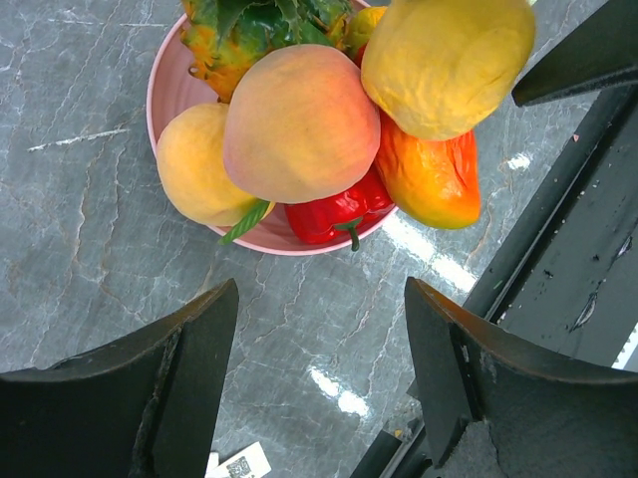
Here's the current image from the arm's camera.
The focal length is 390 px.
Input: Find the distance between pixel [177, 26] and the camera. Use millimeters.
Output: 259 millimeters
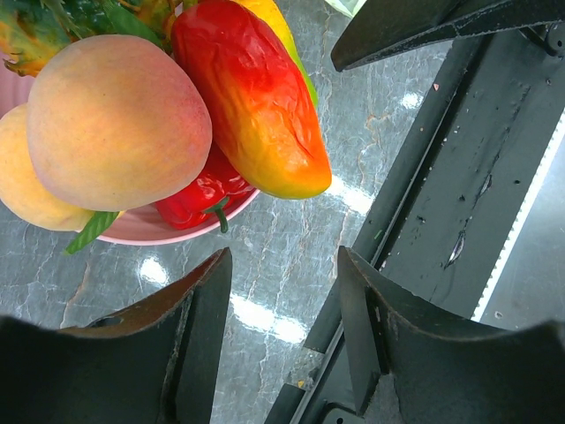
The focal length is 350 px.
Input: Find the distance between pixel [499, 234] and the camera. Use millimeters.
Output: 348 millimeters
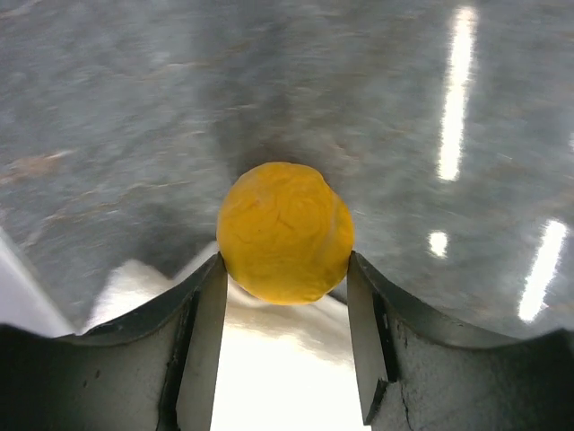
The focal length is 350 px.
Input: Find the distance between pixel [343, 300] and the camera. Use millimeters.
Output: 225 millimeters
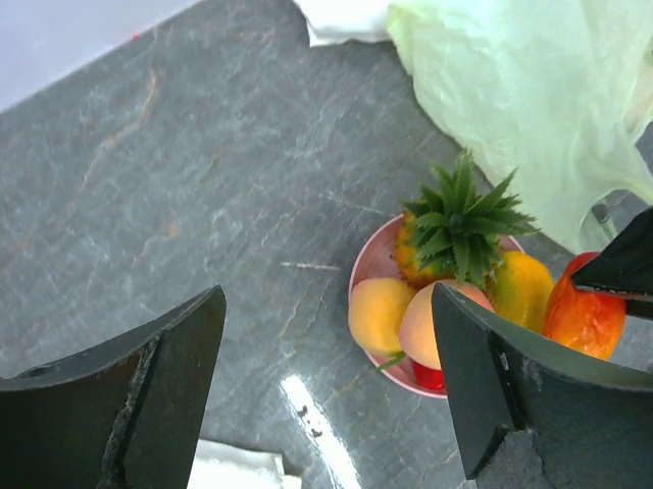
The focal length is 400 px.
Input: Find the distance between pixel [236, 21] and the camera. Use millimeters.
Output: 528 millimeters
